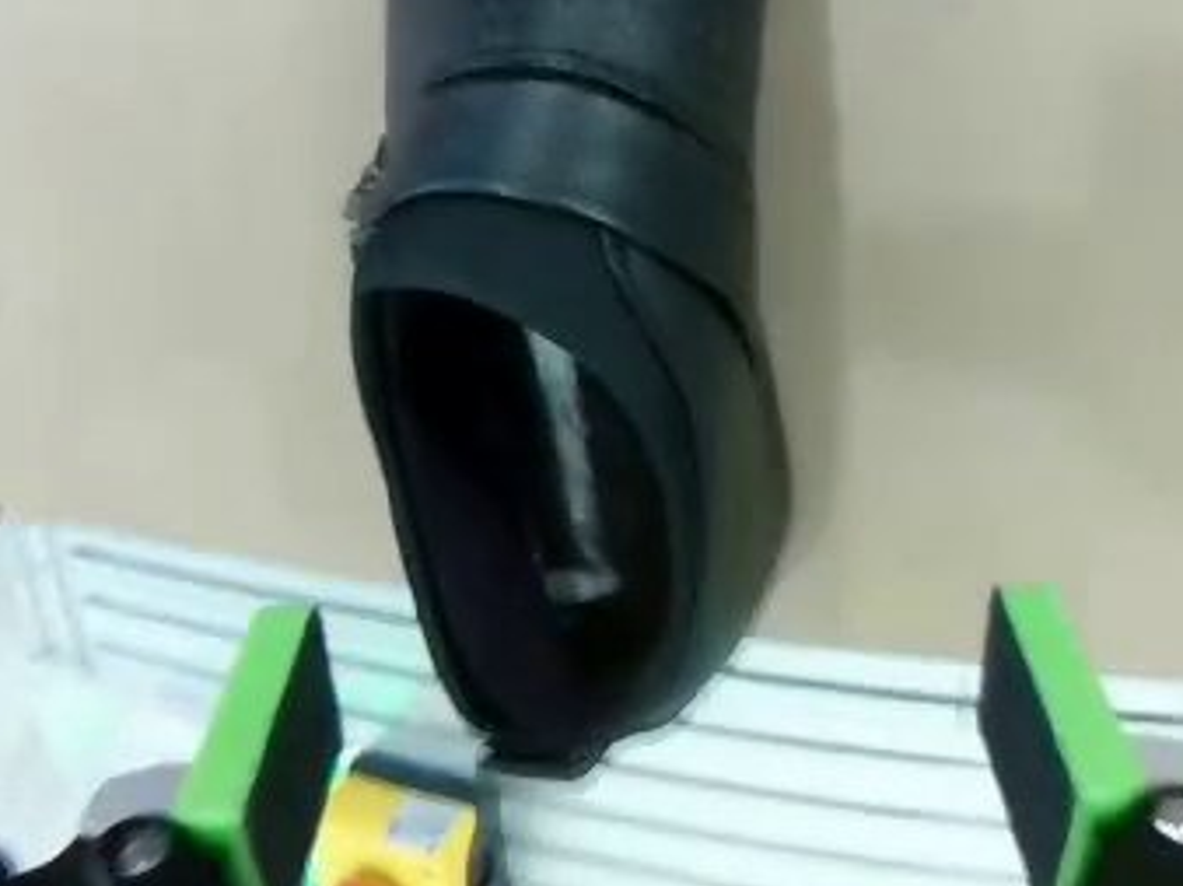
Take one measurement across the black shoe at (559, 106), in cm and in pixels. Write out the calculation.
Actual size: about 6.7 cm
Endpoints: (390, 108), (754, 104)
Apparent size = sqrt((754 - 390)^2 + (108 - 104)^2) = 364 px
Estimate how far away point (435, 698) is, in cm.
56.7
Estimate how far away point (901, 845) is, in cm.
49.6
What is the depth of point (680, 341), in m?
0.215
